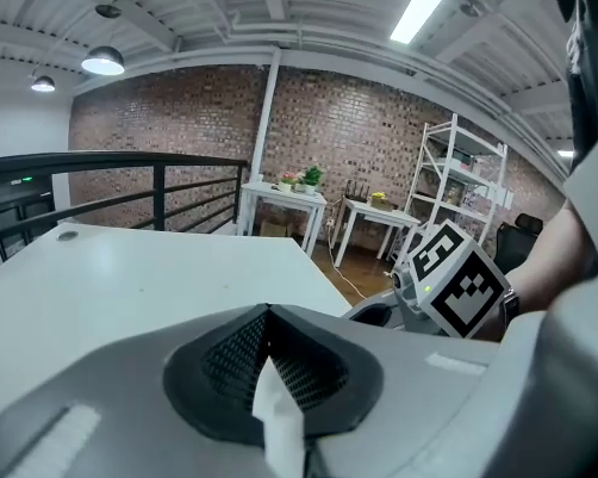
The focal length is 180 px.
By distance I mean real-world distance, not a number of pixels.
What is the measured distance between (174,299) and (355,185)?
95.55 inches

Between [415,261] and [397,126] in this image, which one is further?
[397,126]

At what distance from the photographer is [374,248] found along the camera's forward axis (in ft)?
8.77

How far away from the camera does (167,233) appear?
45.1cm

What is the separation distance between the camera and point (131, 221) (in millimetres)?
2633

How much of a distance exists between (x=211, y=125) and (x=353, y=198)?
2.24 m

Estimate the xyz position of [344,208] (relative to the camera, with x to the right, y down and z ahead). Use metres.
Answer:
(0.622, -0.409, 2.398)

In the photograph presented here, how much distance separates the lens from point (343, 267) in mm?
2186

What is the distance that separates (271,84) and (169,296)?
252.5 cm

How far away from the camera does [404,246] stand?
2063 mm

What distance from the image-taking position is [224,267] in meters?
0.39

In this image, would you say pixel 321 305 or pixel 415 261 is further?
pixel 321 305

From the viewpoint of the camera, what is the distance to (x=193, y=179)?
2355mm

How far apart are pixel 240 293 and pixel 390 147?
2589 mm

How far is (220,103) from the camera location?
6.383ft

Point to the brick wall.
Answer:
[186, 113]

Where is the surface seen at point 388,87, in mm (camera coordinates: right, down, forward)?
(1281, -1947, 1829)

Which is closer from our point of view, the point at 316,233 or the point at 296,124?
the point at 316,233
